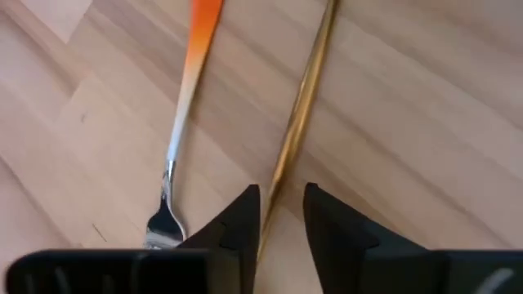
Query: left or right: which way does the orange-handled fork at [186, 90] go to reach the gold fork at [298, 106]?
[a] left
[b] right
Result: [b] right
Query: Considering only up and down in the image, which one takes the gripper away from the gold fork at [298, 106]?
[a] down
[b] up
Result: [a] down
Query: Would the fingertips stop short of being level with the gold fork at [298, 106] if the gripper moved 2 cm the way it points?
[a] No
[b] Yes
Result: [b] Yes
